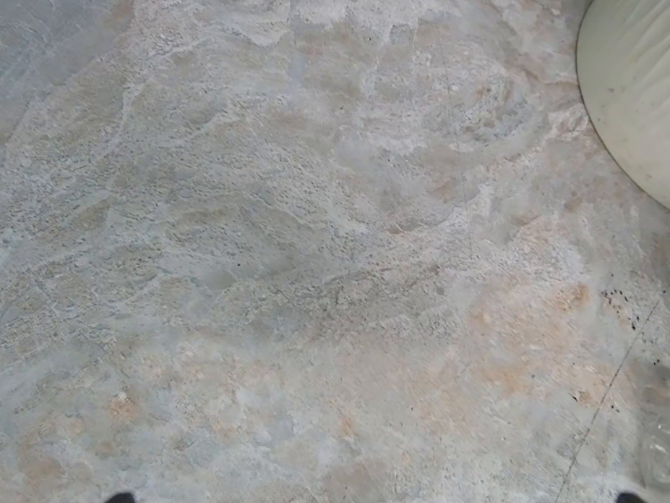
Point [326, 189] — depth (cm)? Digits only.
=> 30.6
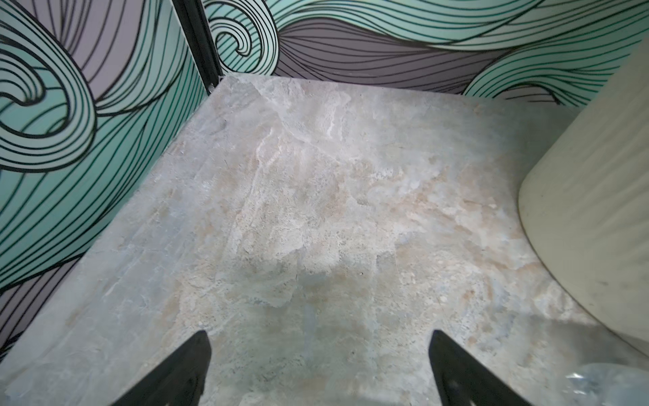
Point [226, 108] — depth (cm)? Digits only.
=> 33.9
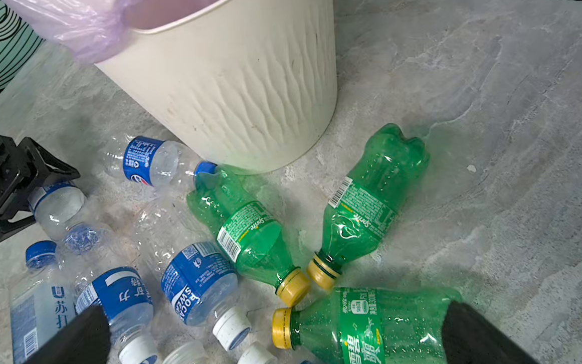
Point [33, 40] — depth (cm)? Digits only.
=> 66.7
